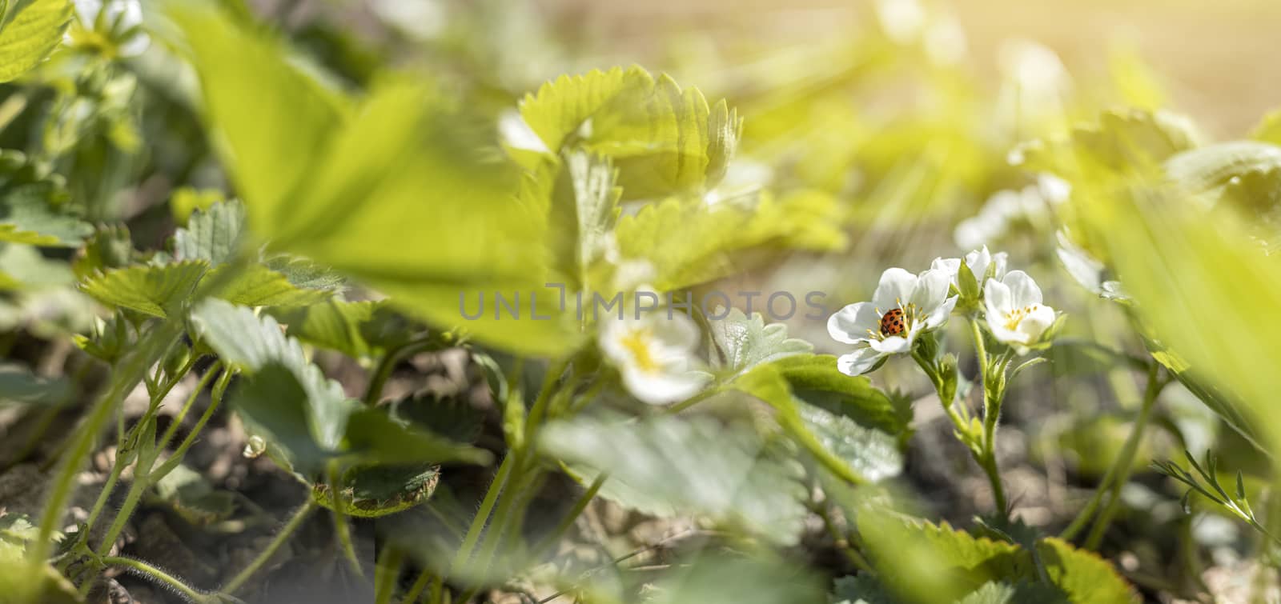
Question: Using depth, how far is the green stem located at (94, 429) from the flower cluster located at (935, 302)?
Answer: roughly 0.145m

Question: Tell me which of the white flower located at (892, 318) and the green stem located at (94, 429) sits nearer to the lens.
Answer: The green stem is nearer the lens.

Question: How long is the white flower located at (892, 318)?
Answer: That's around 0.027m.

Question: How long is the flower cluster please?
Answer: I make the flower cluster about 0.042m.

